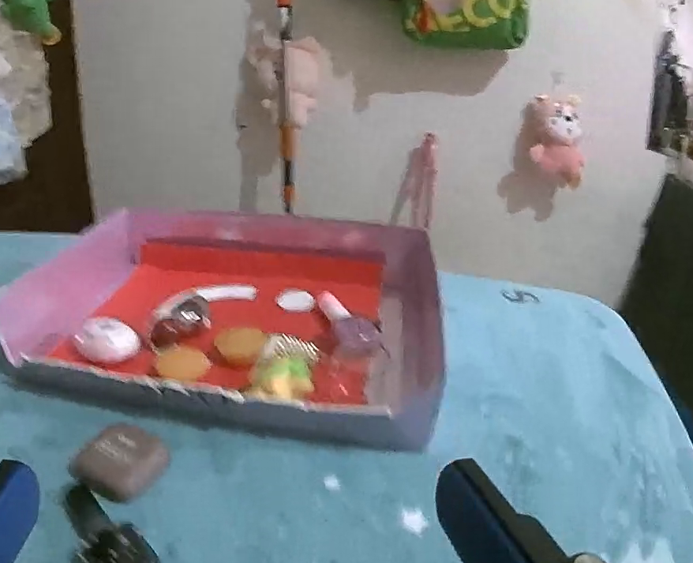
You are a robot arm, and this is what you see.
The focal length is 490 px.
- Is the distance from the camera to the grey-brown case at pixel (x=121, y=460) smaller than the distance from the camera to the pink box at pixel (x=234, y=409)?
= Yes.
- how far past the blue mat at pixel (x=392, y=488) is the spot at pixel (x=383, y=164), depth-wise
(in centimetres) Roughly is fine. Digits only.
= 108
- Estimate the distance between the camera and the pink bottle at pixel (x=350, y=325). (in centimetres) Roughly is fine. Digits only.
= 38
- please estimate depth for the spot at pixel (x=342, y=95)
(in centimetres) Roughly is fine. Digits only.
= 127
